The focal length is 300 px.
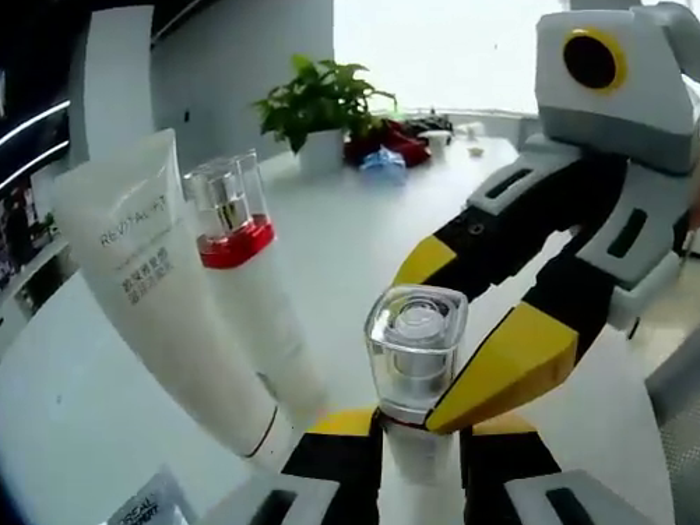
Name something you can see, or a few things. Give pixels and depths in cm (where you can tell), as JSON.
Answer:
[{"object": "potted plant", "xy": [320, 111], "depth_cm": 66.9}, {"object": "red collar", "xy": [238, 245], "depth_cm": 13.4}, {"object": "white tube", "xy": [166, 293], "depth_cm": 9.5}, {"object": "clear square cap", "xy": [414, 342]}]

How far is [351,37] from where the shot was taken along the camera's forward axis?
1762 mm

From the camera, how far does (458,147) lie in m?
1.109

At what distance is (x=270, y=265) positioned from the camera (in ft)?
0.483

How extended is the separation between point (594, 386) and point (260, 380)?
0.233m

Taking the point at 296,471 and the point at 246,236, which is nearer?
the point at 296,471

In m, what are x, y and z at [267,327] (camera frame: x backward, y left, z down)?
(-0.152, 0.045, 0.033)

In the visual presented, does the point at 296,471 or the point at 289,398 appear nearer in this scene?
the point at 296,471

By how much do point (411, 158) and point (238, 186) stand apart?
2.353 feet

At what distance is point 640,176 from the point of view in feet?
0.216

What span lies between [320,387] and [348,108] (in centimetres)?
73.3

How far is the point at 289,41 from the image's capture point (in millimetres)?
1884

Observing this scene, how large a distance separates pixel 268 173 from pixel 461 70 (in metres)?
1.602

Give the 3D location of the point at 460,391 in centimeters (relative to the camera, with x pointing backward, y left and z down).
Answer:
(-6.9, -2.8, 3.4)

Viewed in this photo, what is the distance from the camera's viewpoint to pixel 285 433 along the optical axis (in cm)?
16.1

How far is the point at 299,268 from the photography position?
0.369 meters

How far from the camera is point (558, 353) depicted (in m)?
0.057

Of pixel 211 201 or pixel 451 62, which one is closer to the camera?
pixel 211 201
